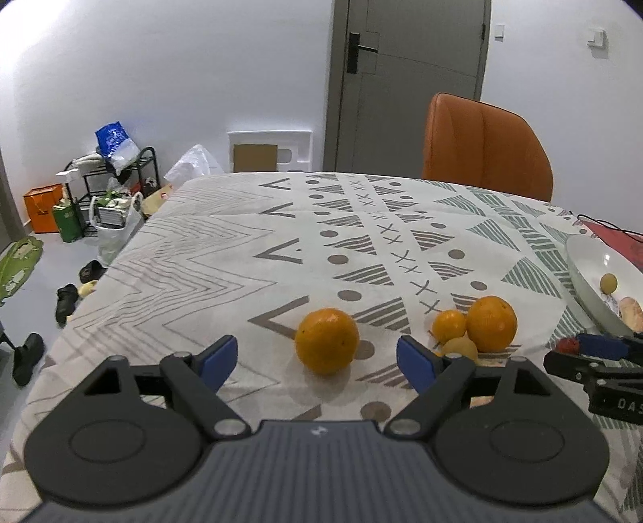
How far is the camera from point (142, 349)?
17.6cm

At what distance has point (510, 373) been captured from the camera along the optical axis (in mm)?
78

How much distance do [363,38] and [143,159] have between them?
1419 millimetres

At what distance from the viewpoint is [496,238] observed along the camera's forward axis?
32.4cm

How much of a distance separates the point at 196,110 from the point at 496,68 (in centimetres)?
169.4

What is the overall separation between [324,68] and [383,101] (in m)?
0.366

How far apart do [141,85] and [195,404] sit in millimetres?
1889

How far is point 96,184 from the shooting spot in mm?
1511

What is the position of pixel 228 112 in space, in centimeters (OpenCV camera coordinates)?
(-49.7, -85.3, 142.6)

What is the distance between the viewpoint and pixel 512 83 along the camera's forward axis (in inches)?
41.97

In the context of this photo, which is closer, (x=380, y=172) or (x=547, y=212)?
(x=547, y=212)

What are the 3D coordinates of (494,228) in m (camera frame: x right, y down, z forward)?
(0.231, -0.053, 0.344)

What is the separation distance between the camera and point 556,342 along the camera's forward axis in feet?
0.648

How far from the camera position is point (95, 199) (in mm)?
1283

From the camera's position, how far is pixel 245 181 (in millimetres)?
416

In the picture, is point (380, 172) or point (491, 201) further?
point (380, 172)

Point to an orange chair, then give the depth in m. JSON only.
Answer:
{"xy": [484, 151], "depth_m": 0.700}

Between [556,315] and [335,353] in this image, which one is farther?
[556,315]
